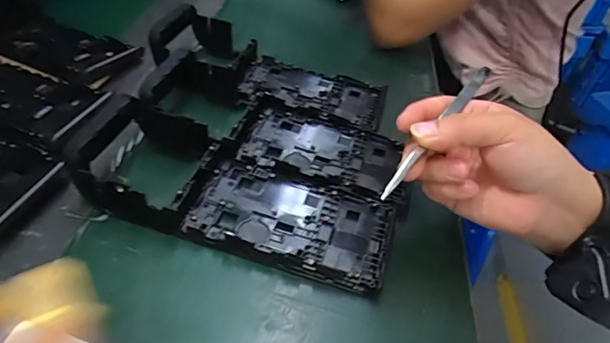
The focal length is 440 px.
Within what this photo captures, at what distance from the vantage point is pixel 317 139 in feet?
1.232

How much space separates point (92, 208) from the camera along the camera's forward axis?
305mm

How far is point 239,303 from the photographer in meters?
0.273

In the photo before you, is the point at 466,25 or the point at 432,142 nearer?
the point at 432,142

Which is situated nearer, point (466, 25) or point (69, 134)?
point (69, 134)

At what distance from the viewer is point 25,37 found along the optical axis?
1.429ft

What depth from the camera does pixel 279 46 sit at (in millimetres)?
532

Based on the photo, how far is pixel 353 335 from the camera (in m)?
0.262

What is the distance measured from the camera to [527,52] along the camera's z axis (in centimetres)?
61.0

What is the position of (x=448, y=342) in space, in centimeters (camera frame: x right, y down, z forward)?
(8.6, 10.2, 26.6)

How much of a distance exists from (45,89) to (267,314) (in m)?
0.268

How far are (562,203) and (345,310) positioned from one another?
14.1 cm

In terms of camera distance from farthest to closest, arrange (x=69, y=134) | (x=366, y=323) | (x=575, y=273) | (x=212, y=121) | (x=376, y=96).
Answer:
(x=376, y=96) > (x=212, y=121) > (x=69, y=134) > (x=366, y=323) > (x=575, y=273)

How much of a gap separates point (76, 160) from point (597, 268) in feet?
1.007

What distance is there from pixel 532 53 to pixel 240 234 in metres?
0.515

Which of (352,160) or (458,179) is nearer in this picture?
(458,179)

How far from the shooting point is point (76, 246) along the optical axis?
28.5cm

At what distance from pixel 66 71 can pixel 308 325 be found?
0.303 m

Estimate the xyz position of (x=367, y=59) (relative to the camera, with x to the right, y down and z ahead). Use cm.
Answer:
(7.2, -12.8, 50.8)

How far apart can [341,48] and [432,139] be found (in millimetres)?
298

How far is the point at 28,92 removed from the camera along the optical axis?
36.6cm

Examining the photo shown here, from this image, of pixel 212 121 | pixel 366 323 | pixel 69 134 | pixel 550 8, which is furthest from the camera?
pixel 550 8

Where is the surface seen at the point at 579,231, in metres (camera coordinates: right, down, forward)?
(0.161, 0.035, 0.259)
